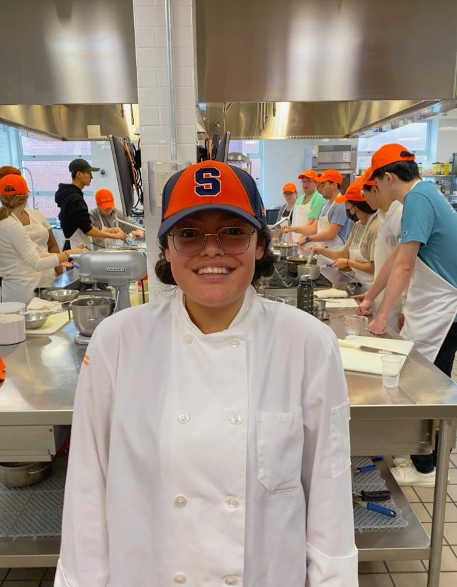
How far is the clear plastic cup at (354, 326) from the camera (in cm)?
228.5
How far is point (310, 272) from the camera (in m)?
3.328
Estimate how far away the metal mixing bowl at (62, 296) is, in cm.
280.1
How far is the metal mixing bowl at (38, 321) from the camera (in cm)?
228.3
